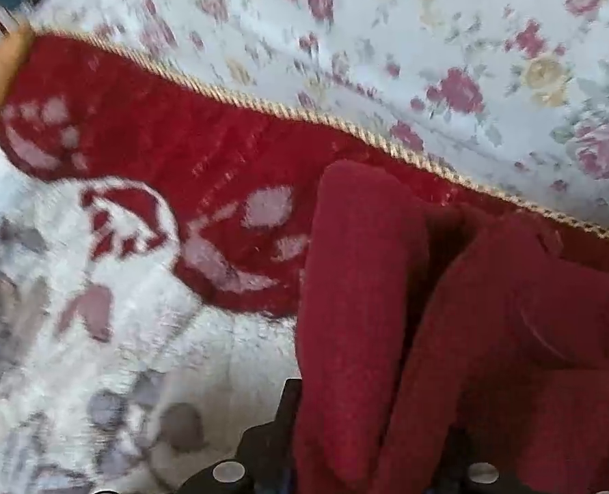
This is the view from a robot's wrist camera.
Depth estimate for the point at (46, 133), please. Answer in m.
0.311 metres
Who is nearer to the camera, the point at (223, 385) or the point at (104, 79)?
the point at (223, 385)
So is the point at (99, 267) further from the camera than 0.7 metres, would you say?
no
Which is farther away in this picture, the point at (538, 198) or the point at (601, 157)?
the point at (538, 198)
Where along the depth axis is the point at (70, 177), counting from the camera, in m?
0.322 metres
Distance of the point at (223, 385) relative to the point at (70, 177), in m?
0.247 metres
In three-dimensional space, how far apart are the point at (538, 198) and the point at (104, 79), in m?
0.354 metres
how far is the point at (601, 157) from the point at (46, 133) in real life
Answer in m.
0.400 metres
